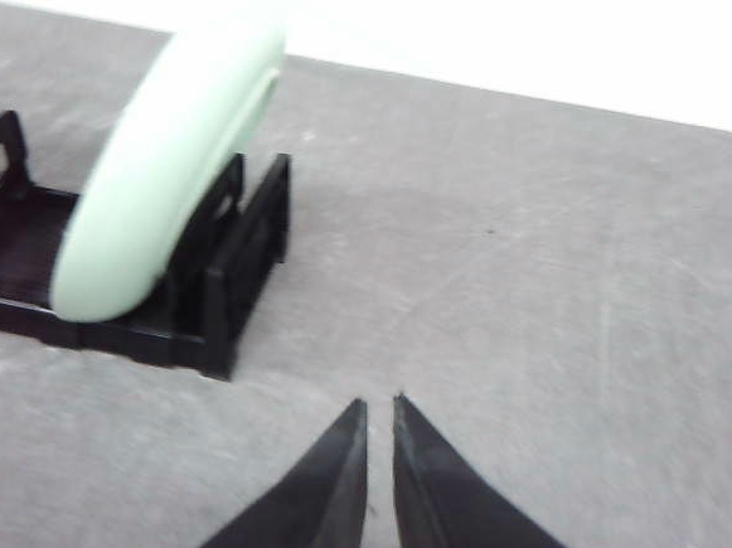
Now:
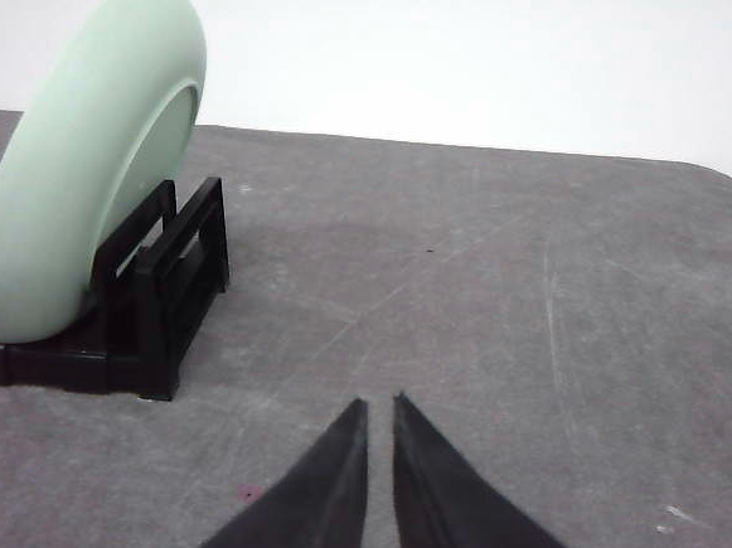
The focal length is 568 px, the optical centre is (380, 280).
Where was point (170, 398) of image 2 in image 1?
[229, 379]
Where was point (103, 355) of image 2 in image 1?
[170, 335]
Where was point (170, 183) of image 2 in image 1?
[240, 157]
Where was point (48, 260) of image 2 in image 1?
[126, 267]
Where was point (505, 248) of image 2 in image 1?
[568, 235]
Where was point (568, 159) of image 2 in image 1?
[650, 124]
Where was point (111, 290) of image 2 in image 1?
[180, 279]
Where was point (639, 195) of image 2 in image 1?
[720, 179]
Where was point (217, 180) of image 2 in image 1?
[287, 159]
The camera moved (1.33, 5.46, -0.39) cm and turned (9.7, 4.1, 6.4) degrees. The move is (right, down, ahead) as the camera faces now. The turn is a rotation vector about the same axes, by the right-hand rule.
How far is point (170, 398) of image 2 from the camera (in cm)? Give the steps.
In image 1: (229, 379)
Lens distortion: small
Corrected for the turn = (229, 379) rotated by (-9.7, -4.1, -6.4) degrees = (195, 506)
Parallax in y = 506 - 398 = 108 px
Pixels from centre = 506 - 280 = 226 px
Depth = (focal length * move down - pixels from centre * move ahead) / parallax = (568 * 5.46 - 226 * (-0.39)) / 108 = (3101.28 - (-88.14)) / 108 = 3189.42 / 108 = 29.5 cm
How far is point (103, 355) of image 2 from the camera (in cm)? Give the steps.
In image 1: (170, 335)
Lens distortion: small
Corrected for the turn = (170, 335) rotated by (-9.7, -4.1, -6.4) degrees = (128, 465)
Parallax in y = 465 - 355 = 110 px
Pixels from centre = 465 - 280 = 185 px
Depth = (focal length * move down - pixels from centre * move ahead) / parallax = (568 * 5.46 - 185 * (-0.39)) / 110 = (3101.28 - (-72.15)) / 110 = 3173.43 / 110 = 28.8 cm
